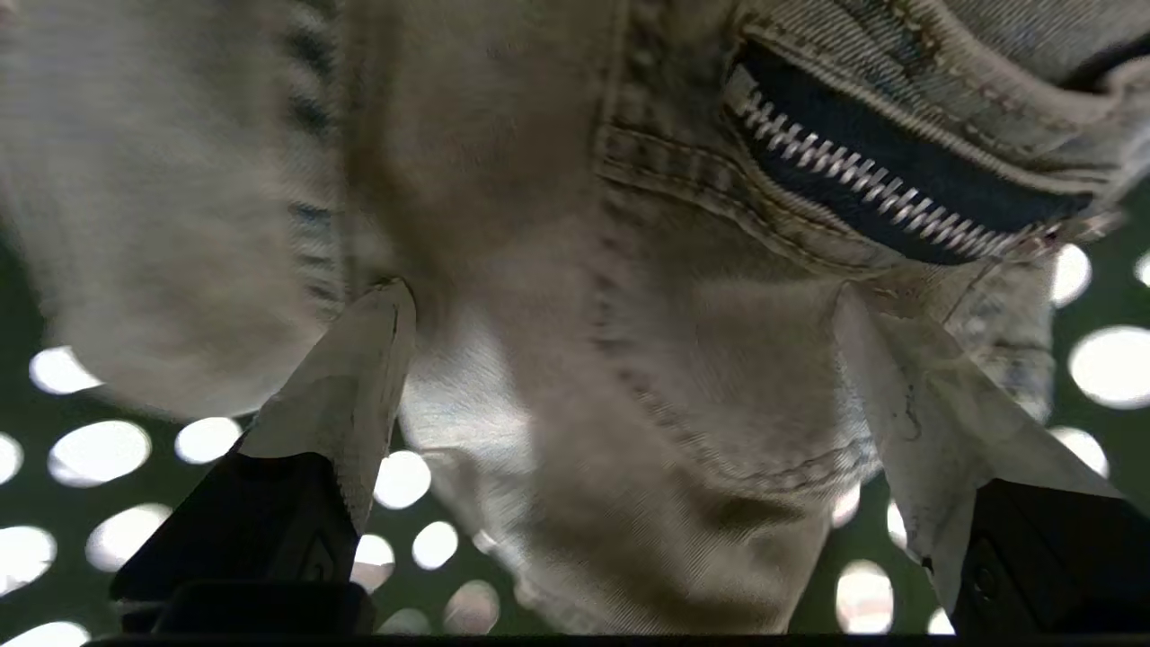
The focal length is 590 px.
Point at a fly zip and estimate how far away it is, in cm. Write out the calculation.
Location: (904, 191)
Edge pixels: (723, 99), (1030, 242)
Apparent size = √((1030 − 723)² + (242 − 99)²) = 339 px
Real size ≈ 6.8 cm
Distance = focal length × real size ÷ apparent size = 590 × 6.8 ÷ 339 = 11.8 cm
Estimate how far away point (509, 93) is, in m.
0.120
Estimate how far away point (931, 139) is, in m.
0.112
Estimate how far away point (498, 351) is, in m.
0.136
